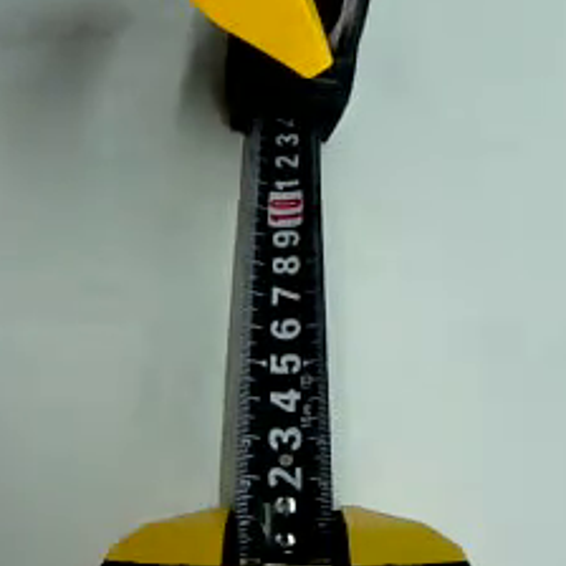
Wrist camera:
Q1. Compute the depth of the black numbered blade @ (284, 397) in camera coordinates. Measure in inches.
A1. 5.0 inches

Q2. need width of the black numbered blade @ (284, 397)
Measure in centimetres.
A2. 2.3 centimetres

